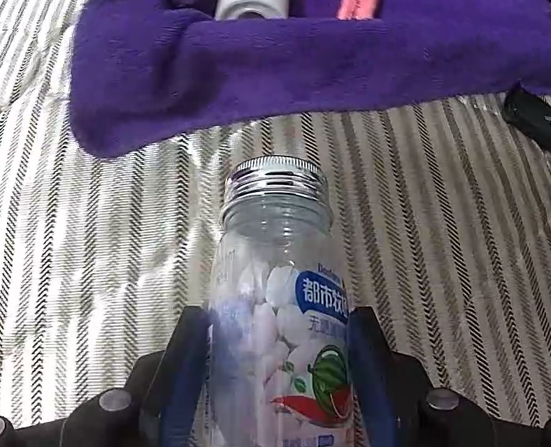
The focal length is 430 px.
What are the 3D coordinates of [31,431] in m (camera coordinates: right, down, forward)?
(-0.050, 0.043, 0.070)

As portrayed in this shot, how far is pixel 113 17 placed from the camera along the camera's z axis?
0.11 metres

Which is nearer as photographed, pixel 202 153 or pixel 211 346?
pixel 211 346

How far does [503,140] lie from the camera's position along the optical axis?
0.549 feet

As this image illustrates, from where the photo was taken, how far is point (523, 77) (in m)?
0.16

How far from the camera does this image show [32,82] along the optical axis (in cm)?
16.2

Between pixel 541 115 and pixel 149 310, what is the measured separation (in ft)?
0.59

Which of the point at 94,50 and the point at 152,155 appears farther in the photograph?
the point at 152,155

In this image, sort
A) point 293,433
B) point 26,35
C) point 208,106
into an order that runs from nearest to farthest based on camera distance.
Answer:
point 293,433 → point 208,106 → point 26,35

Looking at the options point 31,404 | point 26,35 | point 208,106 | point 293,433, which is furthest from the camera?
point 26,35

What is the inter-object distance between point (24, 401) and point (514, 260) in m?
0.18

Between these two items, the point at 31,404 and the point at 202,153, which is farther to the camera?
the point at 202,153

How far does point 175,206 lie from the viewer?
14.2 cm

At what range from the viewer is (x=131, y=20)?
11.6cm

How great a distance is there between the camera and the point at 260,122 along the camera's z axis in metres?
0.16

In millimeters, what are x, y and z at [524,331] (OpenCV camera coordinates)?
(89, 39, 132)

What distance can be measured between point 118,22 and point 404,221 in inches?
4.57

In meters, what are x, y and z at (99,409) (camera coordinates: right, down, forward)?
(-0.034, 0.037, 0.073)

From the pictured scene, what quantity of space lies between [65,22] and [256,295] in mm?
175

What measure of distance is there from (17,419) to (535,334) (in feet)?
0.58

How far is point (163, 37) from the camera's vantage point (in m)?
0.12

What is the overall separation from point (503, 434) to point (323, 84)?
0.13 m

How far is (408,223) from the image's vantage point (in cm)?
14.7
